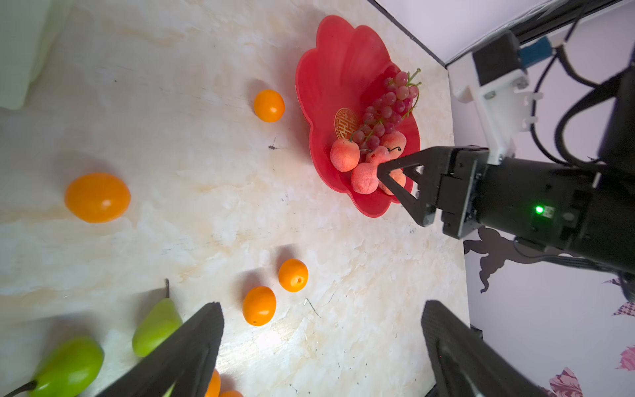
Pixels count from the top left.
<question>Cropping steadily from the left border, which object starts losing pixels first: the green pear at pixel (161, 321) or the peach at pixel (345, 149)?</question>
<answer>The green pear</answer>
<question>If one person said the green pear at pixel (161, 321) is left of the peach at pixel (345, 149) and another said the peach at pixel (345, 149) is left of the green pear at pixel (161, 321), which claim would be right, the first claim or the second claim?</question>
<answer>The first claim</answer>
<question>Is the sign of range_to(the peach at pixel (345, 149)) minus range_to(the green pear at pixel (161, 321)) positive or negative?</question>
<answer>Positive</answer>
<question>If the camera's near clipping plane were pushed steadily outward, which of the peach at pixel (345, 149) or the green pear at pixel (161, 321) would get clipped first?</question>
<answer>The green pear</answer>
